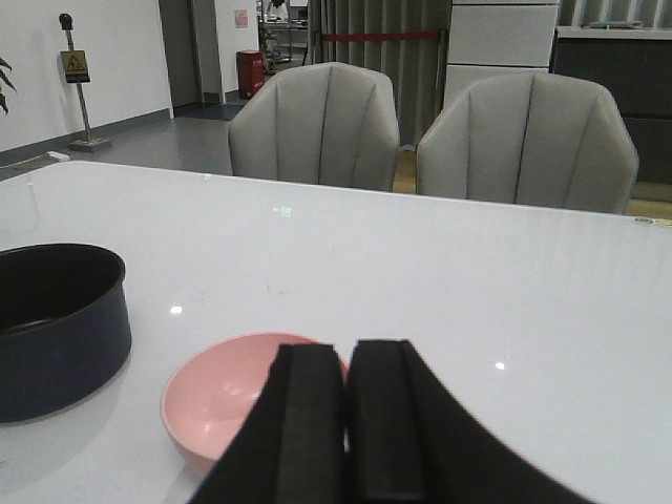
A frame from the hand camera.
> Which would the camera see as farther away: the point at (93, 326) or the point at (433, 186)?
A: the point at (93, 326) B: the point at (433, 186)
B
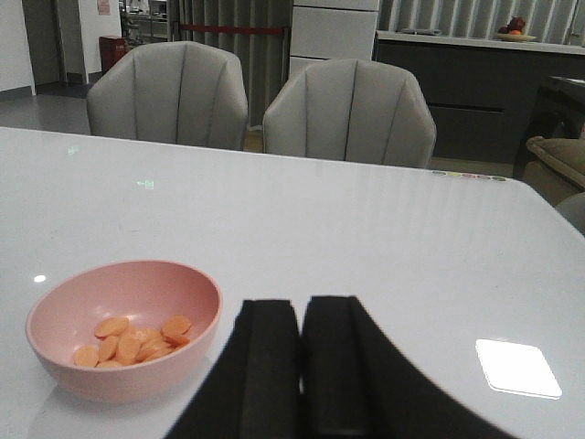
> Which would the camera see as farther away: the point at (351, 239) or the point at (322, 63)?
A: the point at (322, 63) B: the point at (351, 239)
A
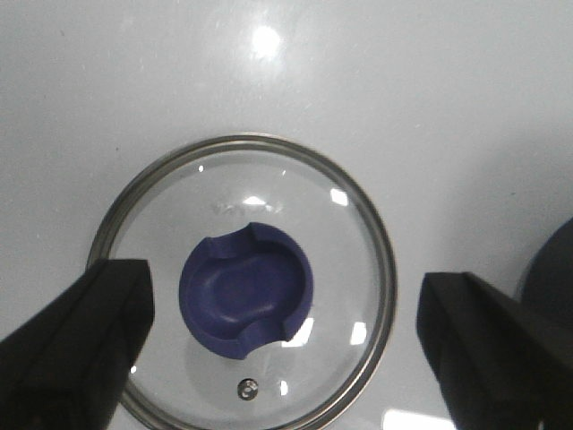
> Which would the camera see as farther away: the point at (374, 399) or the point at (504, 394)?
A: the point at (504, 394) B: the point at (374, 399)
B
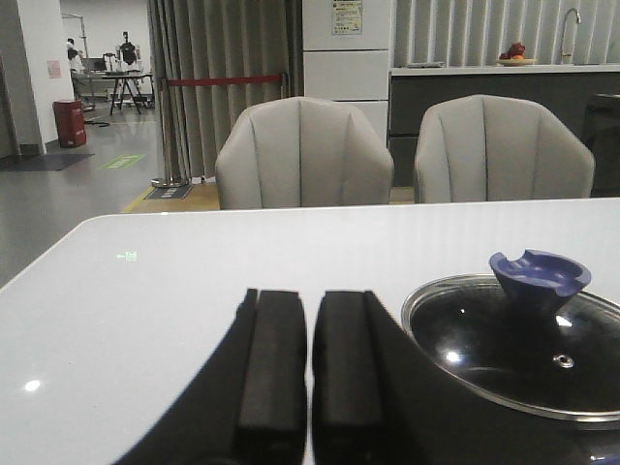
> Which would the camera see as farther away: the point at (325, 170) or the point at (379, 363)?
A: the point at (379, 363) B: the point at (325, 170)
B
